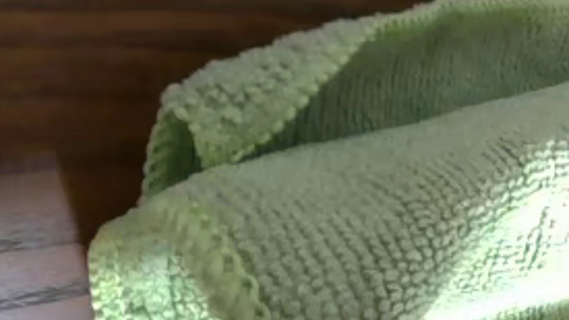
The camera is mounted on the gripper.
Query: I want to know how far the spot at pixel (x=164, y=108) is from the camera. [mm]
Result: 109 millimeters.
Query: What distance separates the spot at pixel (x=168, y=292) from the camera, in mm?
Result: 112 millimeters, roughly.
Query: I want to know how far the spot at pixel (x=3, y=5) is from the camera. [mm]
Result: The depth is 93 millimeters.
Query: Quick one: depth of the spot at pixel (x=553, y=269), in mm?
Result: 152 millimeters or so.
Query: In the actual world, the spot at pixel (x=168, y=292) is how far from the spot at pixel (x=255, y=157), in mm?
Result: I get 27 millimeters.
Query: I need to know if the spot at pixel (x=392, y=180) is closer than 160 millimeters to the camera.
Result: yes
Query: camera to the spot at pixel (x=63, y=296) distance pls
[mm]
Result: 112 millimeters or so.
